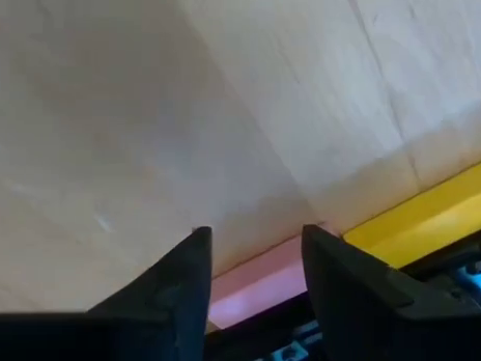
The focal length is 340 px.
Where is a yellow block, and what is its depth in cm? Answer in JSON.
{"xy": [479, 197], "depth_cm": 14.9}
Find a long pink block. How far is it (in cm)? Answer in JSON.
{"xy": [264, 280], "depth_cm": 16.8}
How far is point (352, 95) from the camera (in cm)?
13.2
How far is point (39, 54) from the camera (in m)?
0.110
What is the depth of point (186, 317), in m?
0.063
